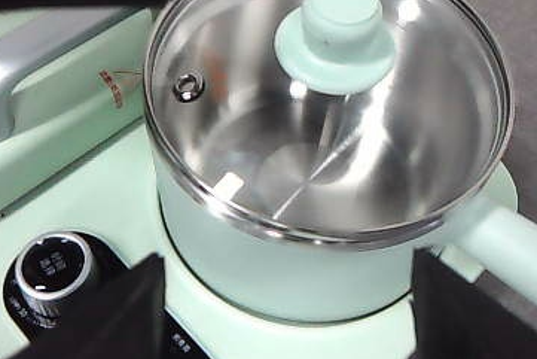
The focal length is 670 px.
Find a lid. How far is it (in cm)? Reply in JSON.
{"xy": [386, 128], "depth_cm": 34.1}
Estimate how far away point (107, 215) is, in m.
0.34
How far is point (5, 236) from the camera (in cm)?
32.6
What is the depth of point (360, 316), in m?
0.32
